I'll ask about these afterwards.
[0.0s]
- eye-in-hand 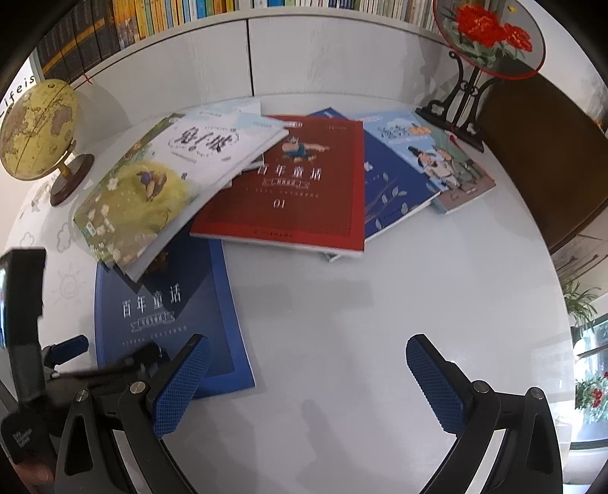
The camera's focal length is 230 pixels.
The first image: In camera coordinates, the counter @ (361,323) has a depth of 18.3 centimetres.
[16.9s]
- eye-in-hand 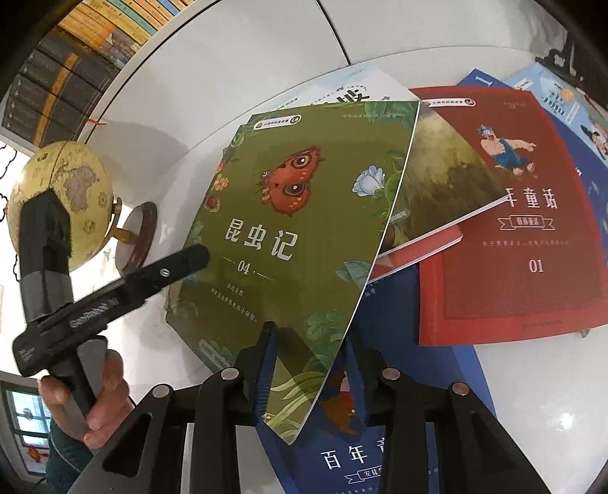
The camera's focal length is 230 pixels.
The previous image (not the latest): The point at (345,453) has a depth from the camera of 13.8 centimetres.
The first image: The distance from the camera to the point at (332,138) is 26.5 centimetres.
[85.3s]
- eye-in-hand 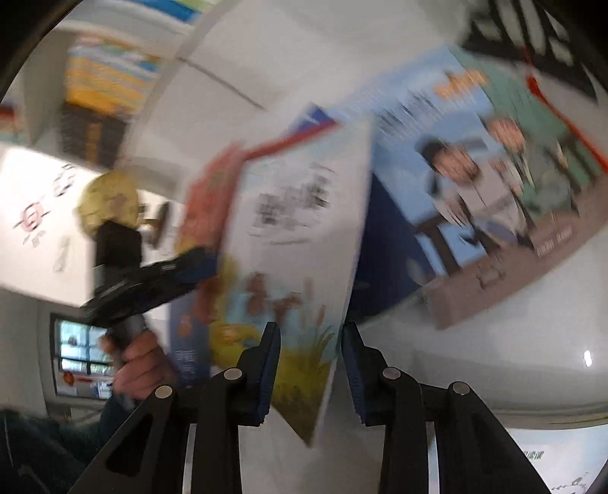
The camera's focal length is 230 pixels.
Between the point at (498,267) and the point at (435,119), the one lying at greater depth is the point at (435,119).
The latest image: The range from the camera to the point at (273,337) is 10.5 centimetres.
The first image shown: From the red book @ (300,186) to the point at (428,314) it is 17.5 centimetres.
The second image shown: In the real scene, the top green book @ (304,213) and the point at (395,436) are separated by 11.9 centimetres, point to point.
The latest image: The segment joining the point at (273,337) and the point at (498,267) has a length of 11.6 centimetres.
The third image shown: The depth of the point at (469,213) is 10.1 centimetres.
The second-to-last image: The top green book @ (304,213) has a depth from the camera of 13.5 centimetres.
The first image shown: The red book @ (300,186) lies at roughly 22.8 centimetres from the camera.
